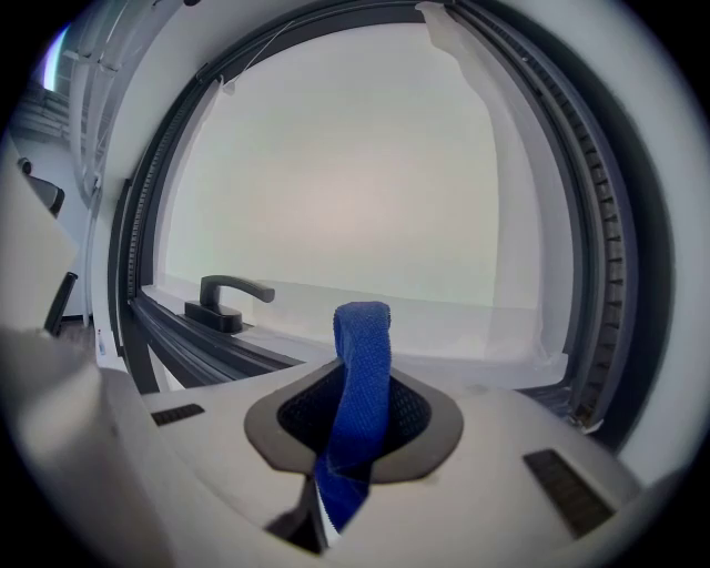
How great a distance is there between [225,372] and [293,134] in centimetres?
29.2

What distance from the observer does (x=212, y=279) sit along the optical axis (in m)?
0.17

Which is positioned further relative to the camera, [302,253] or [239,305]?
[239,305]

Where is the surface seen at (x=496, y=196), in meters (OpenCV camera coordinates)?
(0.130, -0.078, 0.120)

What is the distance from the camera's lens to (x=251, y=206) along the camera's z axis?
0.19 metres

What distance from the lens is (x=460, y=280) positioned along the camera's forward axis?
5.21 inches

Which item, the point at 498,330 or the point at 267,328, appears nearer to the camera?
the point at 498,330

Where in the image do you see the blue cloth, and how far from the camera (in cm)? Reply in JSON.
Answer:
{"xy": [358, 391], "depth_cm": 7.1}

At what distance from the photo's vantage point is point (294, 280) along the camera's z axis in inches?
6.83

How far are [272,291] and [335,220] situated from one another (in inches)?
3.74

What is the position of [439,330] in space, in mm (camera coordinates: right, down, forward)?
(74, 45, 137)

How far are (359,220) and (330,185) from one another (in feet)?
0.18

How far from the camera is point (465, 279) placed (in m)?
0.13

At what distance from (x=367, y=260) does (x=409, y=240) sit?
42 millimetres

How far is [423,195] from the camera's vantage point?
139mm

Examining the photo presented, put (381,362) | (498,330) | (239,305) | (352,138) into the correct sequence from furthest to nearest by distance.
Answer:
1. (239,305)
2. (352,138)
3. (498,330)
4. (381,362)

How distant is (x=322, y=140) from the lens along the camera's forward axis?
16.6cm

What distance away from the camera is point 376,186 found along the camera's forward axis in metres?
0.15
